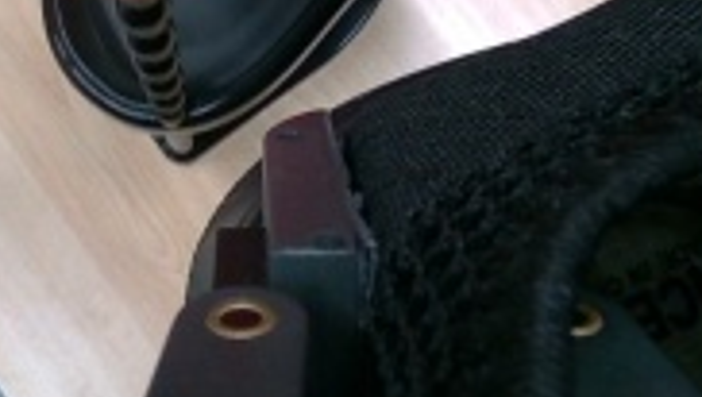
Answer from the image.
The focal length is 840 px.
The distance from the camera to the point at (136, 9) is 22 centimetres.
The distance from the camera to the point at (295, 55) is 37 centimetres.
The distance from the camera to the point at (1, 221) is 46 centimetres.
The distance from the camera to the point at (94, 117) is 48 centimetres.
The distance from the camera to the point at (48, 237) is 47 centimetres.
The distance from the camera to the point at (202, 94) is 37 centimetres.
